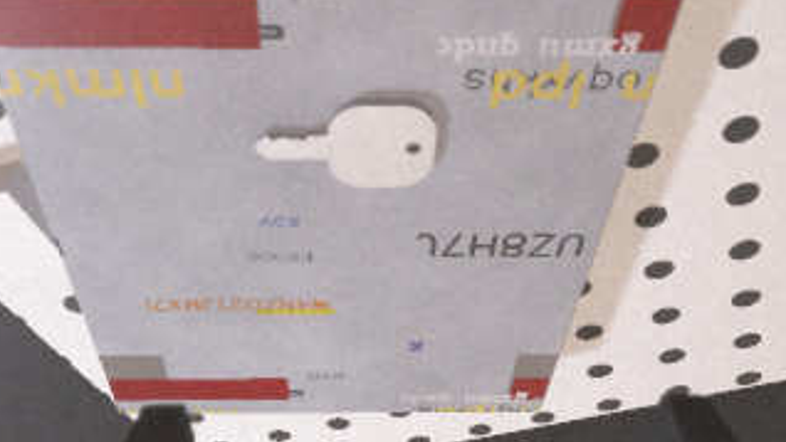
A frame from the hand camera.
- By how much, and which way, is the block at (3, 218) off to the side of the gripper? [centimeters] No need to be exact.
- 11 cm to the left
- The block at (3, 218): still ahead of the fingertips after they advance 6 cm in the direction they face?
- Yes
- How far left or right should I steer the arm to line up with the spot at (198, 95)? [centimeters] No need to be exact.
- 5 cm to the left
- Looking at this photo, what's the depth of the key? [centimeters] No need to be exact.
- 20 cm
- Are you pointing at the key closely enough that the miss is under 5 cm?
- Yes
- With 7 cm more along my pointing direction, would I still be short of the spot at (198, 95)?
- Yes
